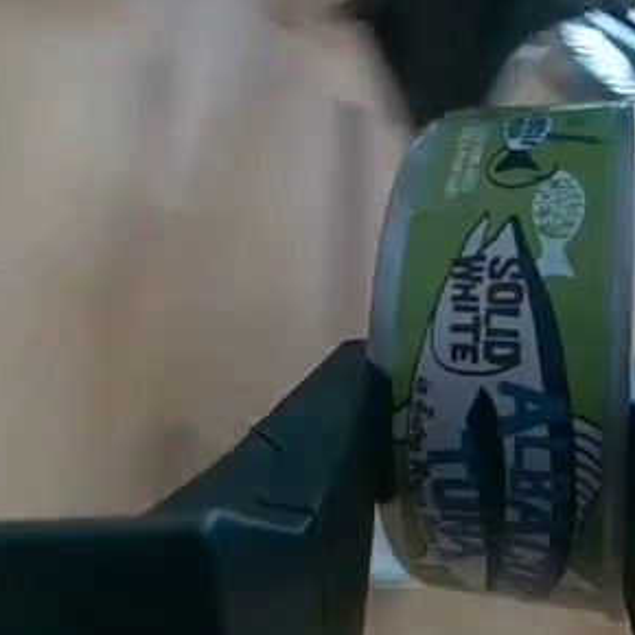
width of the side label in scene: 1 inch
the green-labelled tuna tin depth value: 3 inches
